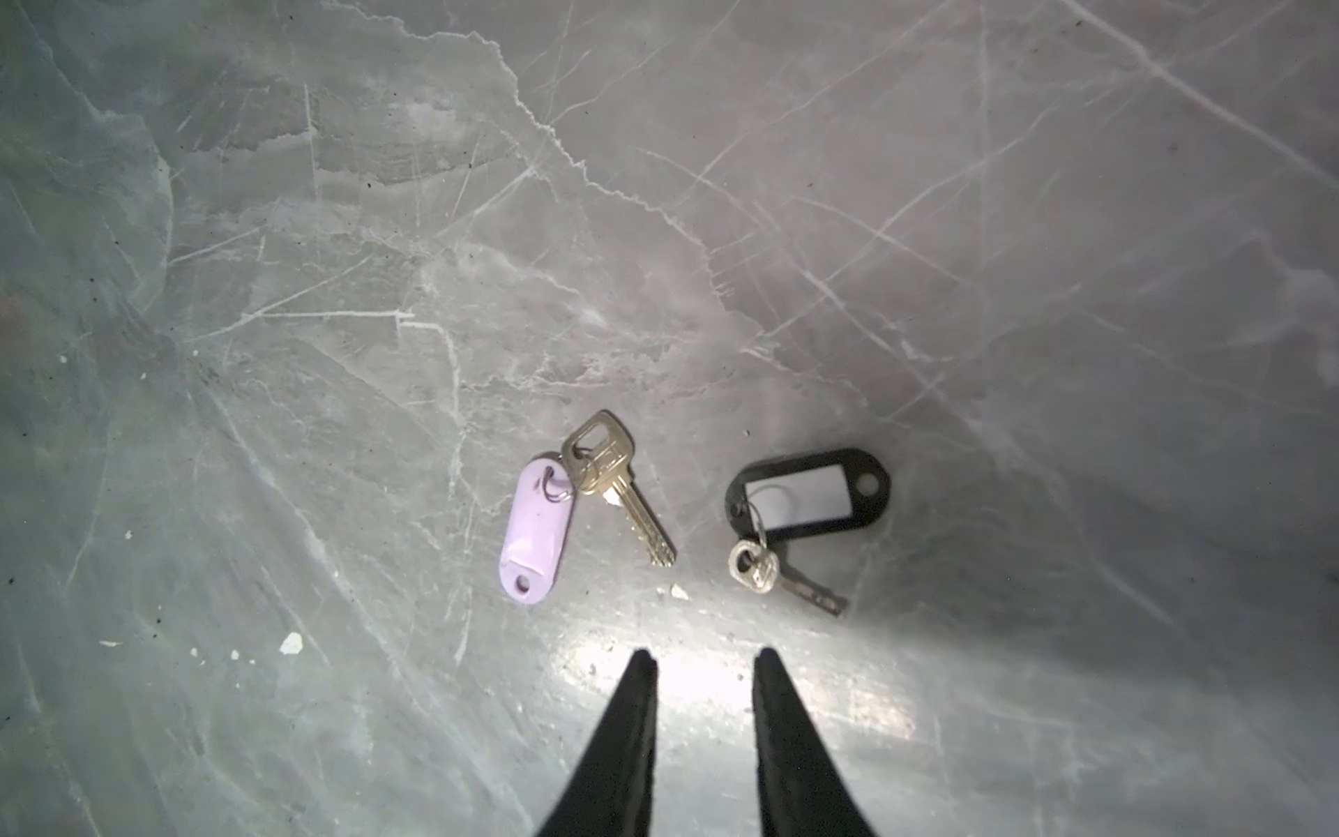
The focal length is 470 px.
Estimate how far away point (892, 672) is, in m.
0.13
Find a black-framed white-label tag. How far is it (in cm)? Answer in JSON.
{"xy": [806, 495], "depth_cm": 13.9}
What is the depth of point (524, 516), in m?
0.16
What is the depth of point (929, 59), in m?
0.14
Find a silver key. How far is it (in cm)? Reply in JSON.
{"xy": [597, 466], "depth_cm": 15.8}
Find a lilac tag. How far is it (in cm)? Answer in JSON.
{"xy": [541, 503], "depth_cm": 16.2}
